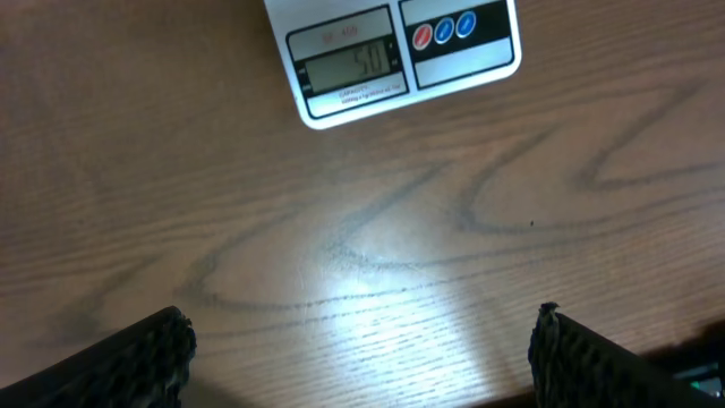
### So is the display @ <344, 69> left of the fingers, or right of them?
left

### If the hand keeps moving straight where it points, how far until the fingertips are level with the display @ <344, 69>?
17.8 cm

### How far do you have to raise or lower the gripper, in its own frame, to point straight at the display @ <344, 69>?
up by 4.6 cm

